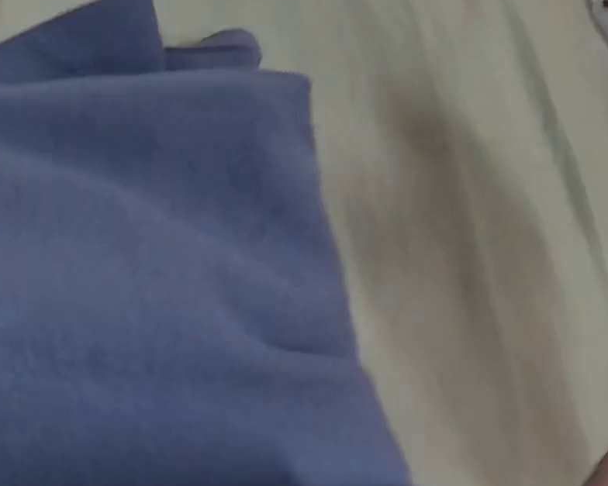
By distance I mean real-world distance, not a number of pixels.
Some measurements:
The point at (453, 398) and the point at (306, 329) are 60 millimetres apart.
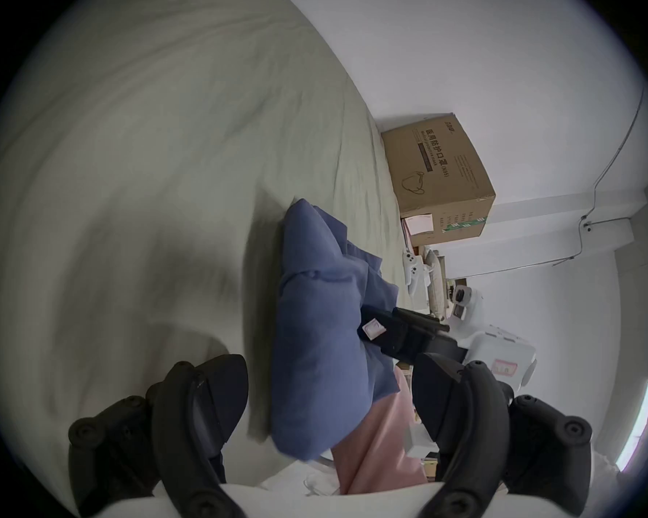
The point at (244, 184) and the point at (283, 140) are 85 millimetres apart.
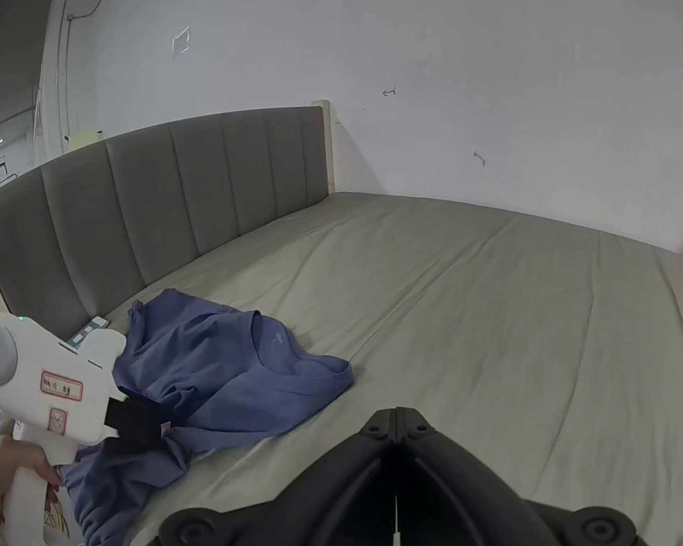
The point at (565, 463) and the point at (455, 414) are 129 millimetres apart.
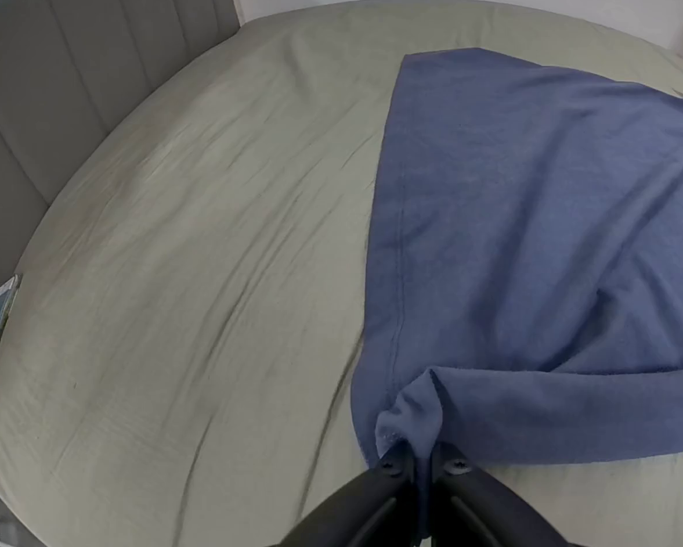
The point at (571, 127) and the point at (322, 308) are 260 millimetres apart.
